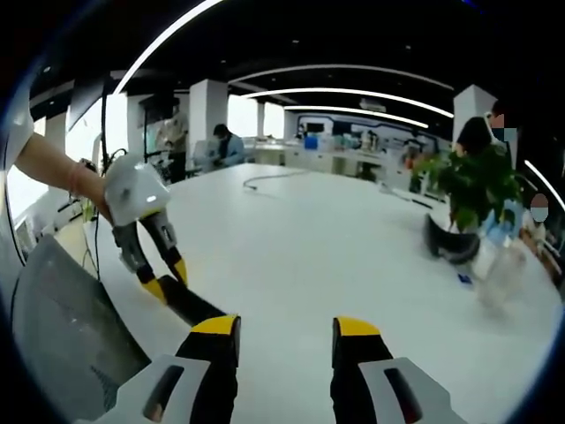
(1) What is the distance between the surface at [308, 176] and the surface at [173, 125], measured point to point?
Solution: 213.7 cm
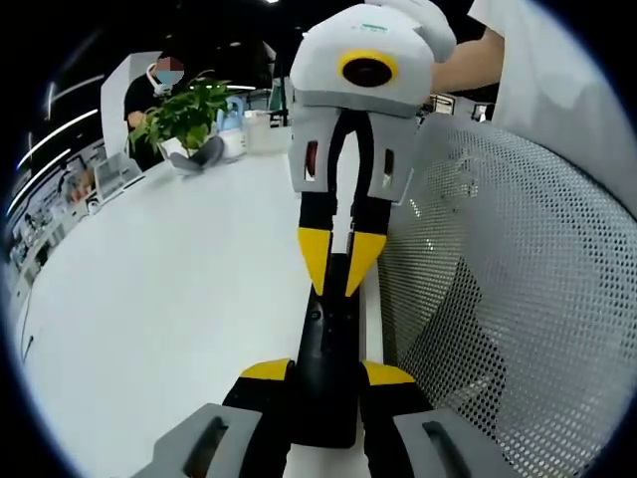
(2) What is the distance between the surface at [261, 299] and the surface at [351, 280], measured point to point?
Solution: 8.1 cm
